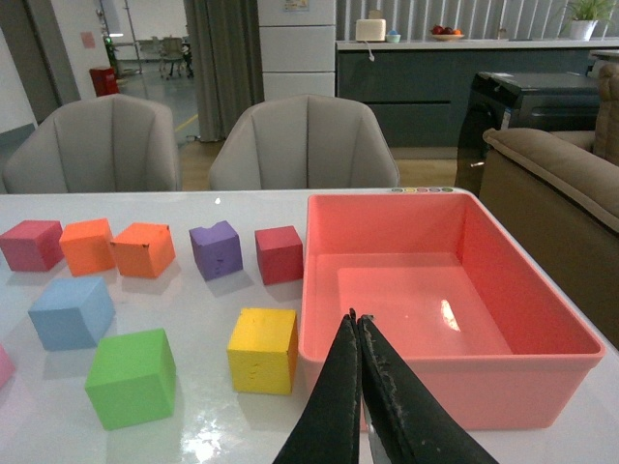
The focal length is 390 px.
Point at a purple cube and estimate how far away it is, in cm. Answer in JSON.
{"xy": [216, 246], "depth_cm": 55.0}
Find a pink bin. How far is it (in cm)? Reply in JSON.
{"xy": [446, 294], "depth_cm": 52.7}
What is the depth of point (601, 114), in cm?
136.6
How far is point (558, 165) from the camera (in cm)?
115.1
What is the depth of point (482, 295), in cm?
51.2
